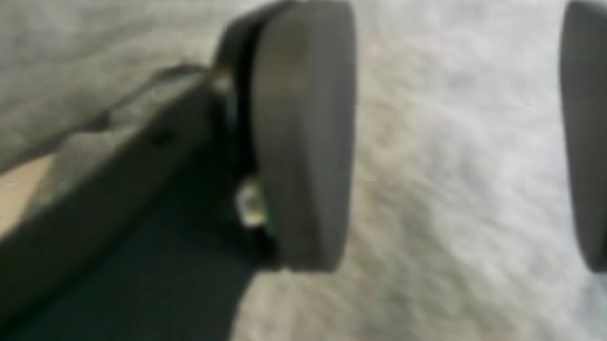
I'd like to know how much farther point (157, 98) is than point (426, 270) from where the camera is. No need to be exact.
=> 5 centimeters
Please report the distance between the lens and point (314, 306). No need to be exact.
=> 19 centimeters
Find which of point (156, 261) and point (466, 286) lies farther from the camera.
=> Point (466, 286)
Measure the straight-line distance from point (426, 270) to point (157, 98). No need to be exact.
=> 11 centimeters
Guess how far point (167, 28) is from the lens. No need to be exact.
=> 24 centimeters
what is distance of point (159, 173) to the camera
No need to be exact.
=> 8 centimeters
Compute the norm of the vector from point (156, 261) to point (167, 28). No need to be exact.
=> 17 centimeters
